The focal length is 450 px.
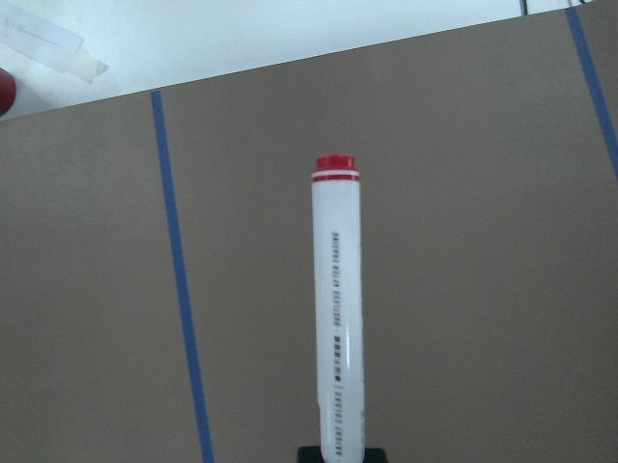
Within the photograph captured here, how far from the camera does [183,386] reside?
1.300 ft

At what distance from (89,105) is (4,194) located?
119mm

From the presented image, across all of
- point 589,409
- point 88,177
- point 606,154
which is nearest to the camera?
point 589,409

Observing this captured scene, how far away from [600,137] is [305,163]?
263mm

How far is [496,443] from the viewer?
36.9 centimetres

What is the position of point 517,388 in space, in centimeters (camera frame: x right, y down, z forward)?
(17.4, 12.9, 37.4)

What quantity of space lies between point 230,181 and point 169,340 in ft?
0.507

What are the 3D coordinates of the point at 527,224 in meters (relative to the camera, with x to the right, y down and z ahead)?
(0.191, -0.008, 0.391)

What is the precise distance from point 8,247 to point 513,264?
0.465m

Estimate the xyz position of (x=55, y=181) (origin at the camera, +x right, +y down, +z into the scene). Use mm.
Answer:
(-244, -50, 430)

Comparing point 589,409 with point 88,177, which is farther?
point 88,177

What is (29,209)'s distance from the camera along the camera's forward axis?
0.429 meters

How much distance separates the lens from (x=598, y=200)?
0.389m

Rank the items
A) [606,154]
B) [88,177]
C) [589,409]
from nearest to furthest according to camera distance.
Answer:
1. [589,409]
2. [606,154]
3. [88,177]

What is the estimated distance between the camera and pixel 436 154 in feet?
1.330

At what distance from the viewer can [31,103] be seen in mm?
509

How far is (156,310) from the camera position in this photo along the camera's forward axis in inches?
16.01

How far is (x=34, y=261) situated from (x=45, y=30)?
0.288 metres

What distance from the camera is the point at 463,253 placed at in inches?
15.43

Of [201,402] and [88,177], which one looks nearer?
[201,402]

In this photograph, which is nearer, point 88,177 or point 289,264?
point 289,264

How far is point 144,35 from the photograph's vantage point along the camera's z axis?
51.3 cm

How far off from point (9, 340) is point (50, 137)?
7.73 inches
